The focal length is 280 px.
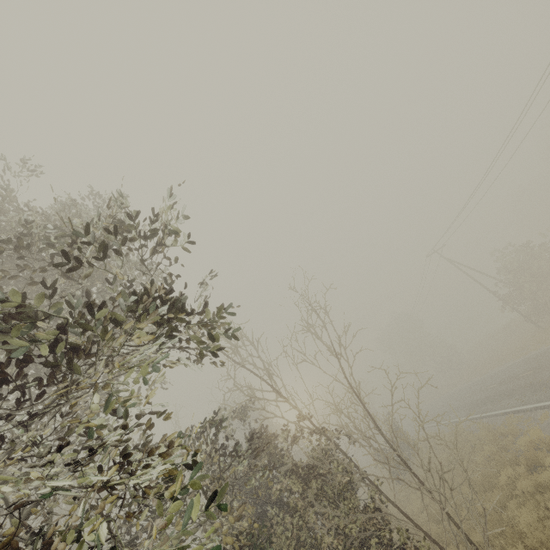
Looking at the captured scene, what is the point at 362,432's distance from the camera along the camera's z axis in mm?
9094

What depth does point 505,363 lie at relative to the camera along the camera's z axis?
88.7 feet

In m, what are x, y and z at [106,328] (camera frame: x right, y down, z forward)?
(-1.69, 0.54, 2.77)

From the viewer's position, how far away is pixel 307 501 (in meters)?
7.84

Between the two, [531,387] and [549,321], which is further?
[549,321]

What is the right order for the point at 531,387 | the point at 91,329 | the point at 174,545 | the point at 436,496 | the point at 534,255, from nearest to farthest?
1. the point at 91,329
2. the point at 174,545
3. the point at 436,496
4. the point at 531,387
5. the point at 534,255

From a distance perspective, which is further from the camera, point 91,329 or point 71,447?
point 91,329

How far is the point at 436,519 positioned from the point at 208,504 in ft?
48.5

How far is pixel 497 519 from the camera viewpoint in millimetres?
8094

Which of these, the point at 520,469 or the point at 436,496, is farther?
the point at 436,496

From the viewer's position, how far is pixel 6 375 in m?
2.48

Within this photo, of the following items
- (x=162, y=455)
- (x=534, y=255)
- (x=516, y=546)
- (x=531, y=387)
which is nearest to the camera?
(x=162, y=455)

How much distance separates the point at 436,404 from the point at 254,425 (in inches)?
1029

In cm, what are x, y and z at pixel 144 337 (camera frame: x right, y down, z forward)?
(-126, 60, 266)

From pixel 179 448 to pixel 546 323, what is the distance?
3426cm

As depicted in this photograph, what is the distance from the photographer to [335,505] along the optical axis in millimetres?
7727

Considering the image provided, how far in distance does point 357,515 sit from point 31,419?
822 centimetres

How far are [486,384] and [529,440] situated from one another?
16881 mm

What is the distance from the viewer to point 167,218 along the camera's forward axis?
3174 mm
